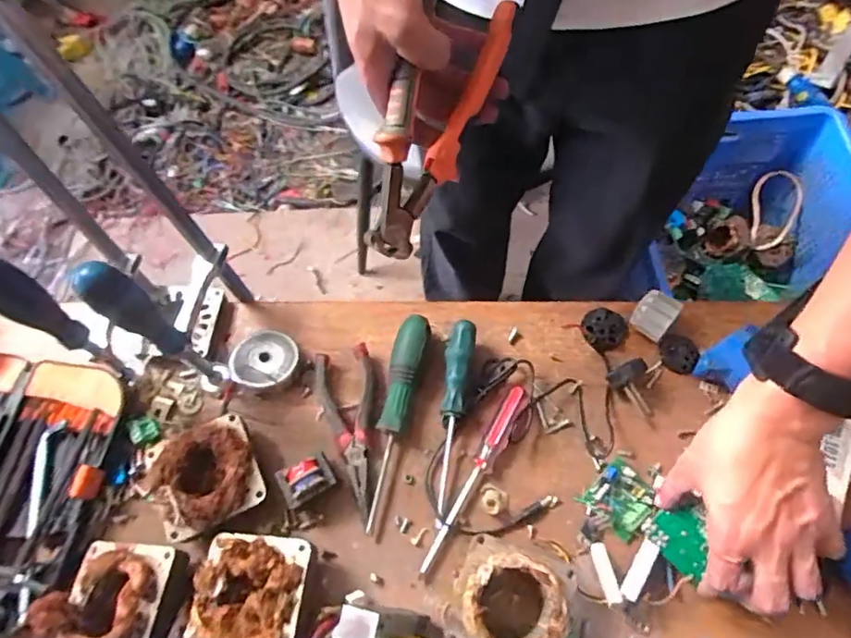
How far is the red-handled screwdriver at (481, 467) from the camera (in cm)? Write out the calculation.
Opposite edges: (521, 386), (426, 576)
Real size parallel to the image plane: about 17.9 cm
Size in the image = sqrt((521 - 426)^2 + (576 - 386)^2) = 212 px
Focal length: about 550 px
Distance from the camera = focal length * real size / size in the image = 550 * 17.9 / 212 = 46.4 cm
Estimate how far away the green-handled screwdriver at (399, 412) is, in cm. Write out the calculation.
Opposite edges: (423, 316), (366, 533)
Real size parallel to the image plane: about 19.7 cm
Size in the image = sqrt((423 - 366)^2 + (533 - 316)^2) = 224 px
Distance from the camera = focal length * real size / size in the image = 550 * 19.7 / 224 = 48.4 cm
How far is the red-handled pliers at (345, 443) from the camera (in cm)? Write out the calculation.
Opposite edges: (363, 343), (363, 521)
Real size parallel to the image plane: about 15.7 cm
Size in the image = 521 - 343 = 178 px
Distance from the camera = focal length * real size / size in the image = 550 * 15.7 / 178 = 48.5 cm
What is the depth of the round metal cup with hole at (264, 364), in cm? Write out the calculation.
Opposite edges: (228, 360), (300, 360)
Real size parallel to the image plane: about 6.6 cm
Size in the image = 300 - 228 = 72 px
Distance from the camera = focal length * real size / size in the image = 550 * 6.6 / 72 = 50.4 cm
